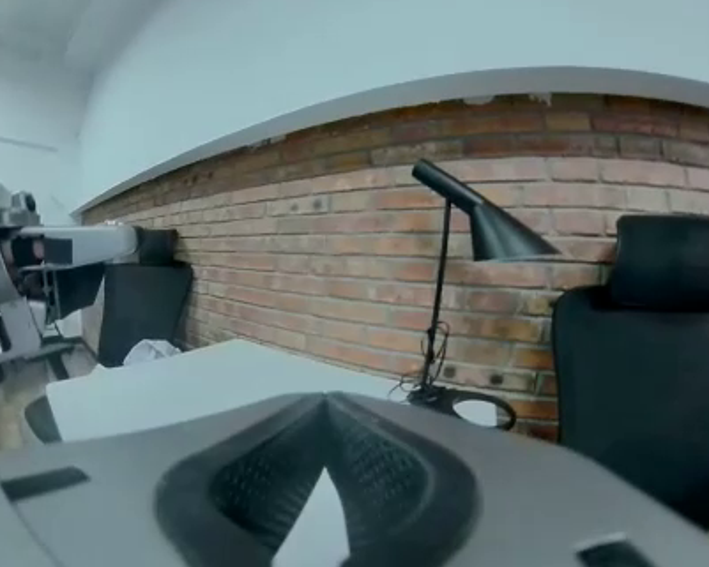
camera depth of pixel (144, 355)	0.707m.
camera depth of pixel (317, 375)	0.683m.
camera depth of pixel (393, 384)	0.654m.
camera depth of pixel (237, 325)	0.900m.
